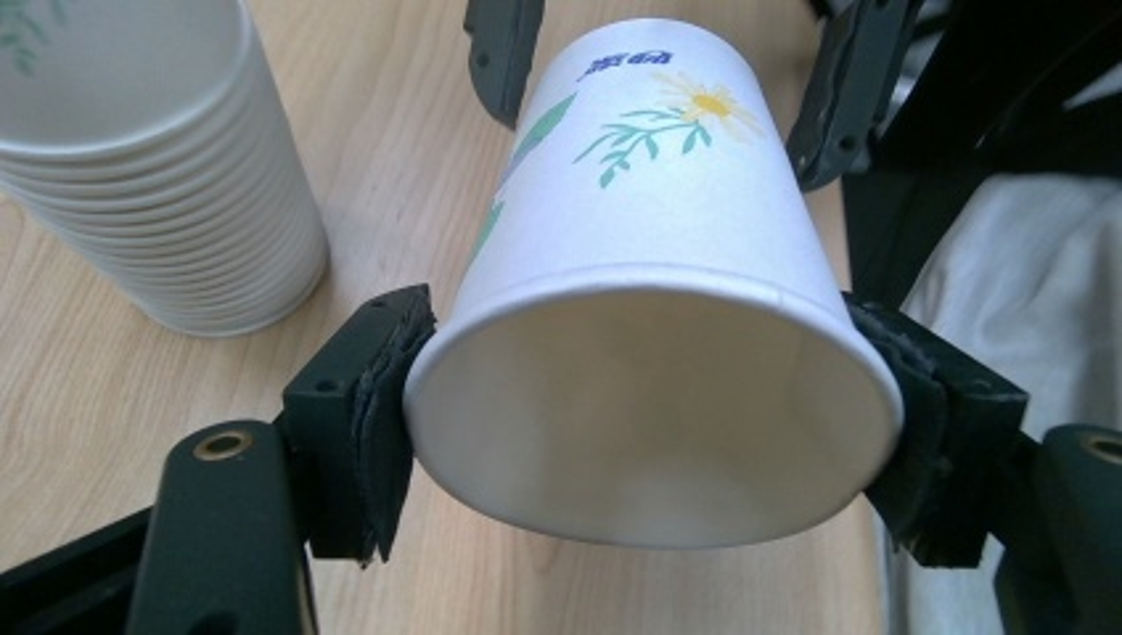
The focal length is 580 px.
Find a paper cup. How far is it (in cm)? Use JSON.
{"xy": [652, 395], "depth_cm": 7.2}
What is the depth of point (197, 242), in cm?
16.0
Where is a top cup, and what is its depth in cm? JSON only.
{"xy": [99, 99], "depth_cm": 11.6}
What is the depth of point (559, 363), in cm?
7.0
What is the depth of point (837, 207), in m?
0.288
